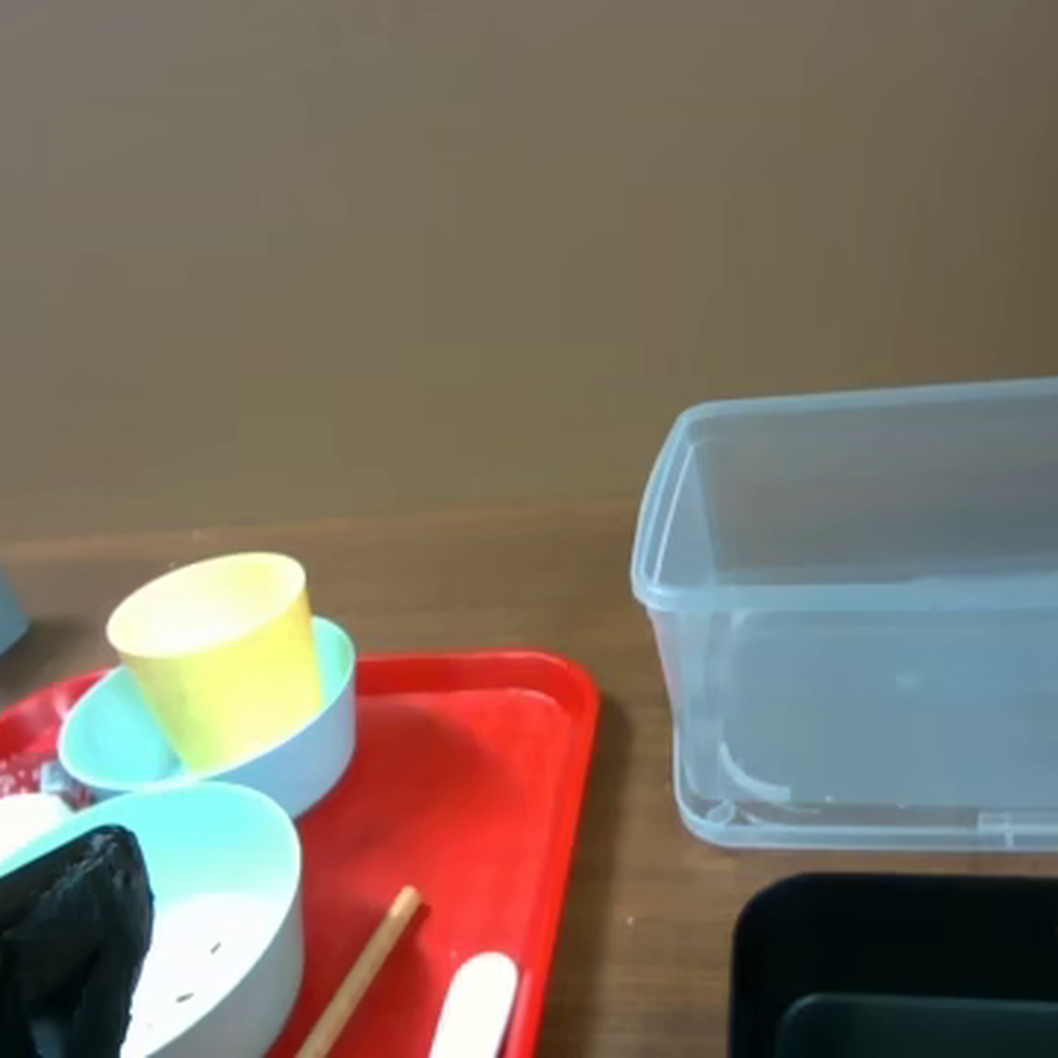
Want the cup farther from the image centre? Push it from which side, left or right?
Right.
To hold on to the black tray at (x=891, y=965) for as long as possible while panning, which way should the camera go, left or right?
Right.
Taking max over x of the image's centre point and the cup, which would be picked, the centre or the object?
The centre.
